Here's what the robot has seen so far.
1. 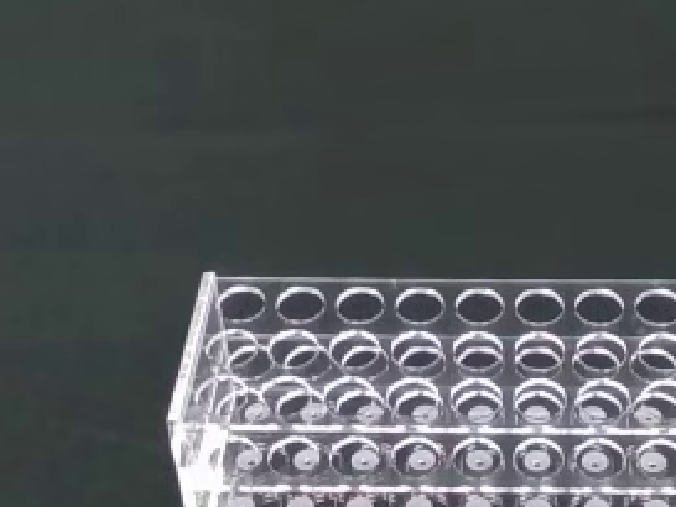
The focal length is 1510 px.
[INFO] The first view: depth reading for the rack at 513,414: 23.3 inches
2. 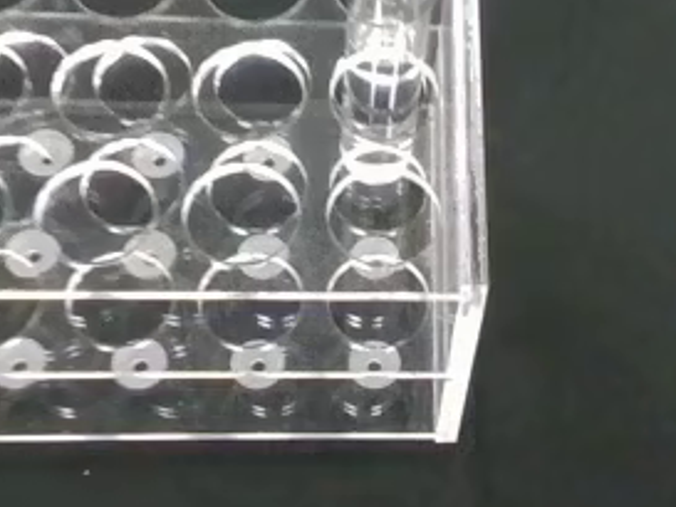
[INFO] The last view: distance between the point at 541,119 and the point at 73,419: 4.9 inches
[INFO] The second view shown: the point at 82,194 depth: 11.9 inches
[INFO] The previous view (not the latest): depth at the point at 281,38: 33.9 inches
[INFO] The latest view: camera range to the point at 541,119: 13.7 inches
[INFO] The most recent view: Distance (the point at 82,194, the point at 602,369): 4.5 inches
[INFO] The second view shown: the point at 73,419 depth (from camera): 12.3 inches
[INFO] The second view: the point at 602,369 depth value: 12.6 inches
